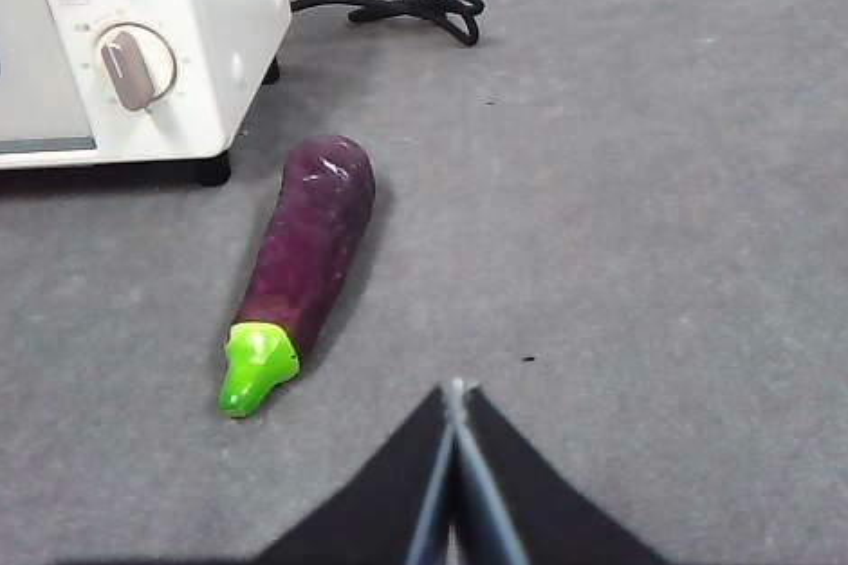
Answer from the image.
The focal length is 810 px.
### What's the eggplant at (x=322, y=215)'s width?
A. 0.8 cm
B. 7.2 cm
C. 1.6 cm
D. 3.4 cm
D

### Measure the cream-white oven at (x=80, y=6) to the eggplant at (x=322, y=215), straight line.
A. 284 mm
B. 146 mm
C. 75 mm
B

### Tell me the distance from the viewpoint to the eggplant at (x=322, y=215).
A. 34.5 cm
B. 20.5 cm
A

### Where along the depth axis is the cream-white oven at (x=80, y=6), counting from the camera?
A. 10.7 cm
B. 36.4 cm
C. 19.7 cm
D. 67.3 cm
B

